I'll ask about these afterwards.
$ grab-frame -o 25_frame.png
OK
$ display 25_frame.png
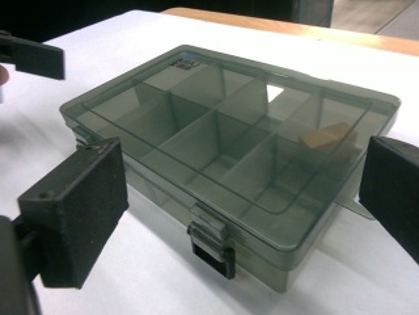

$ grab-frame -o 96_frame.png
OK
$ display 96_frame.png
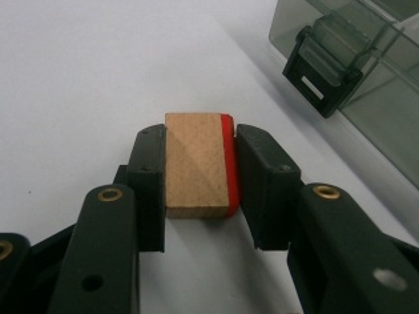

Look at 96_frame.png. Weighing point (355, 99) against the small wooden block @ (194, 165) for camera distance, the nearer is the small wooden block @ (194, 165).
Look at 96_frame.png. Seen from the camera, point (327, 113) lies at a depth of 5 inches.
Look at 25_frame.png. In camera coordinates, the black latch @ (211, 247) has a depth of 5 inches.
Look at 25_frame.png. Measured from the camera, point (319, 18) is 70 inches away.
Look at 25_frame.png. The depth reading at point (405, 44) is 15 inches.
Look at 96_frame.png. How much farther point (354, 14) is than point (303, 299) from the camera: 1 inch.
